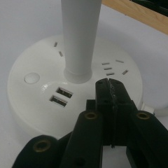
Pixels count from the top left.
Give your best guess for how wide the round button at (31, 77) is. In centimetres, please. No need to be exact. Reply in plain English.
Answer:
I'd put it at 1 centimeter.
Find the distance between the stem at (80, 34) and the camera. In centimetres, please. No need to be exact. Reply in plain English.
Answer:
9 centimeters from the camera.
camera to the round button at (31, 77) distance pls
In centimetres, please. No need to be exact. Reply in plain English.
Answer:
Its depth is about 13 centimeters.
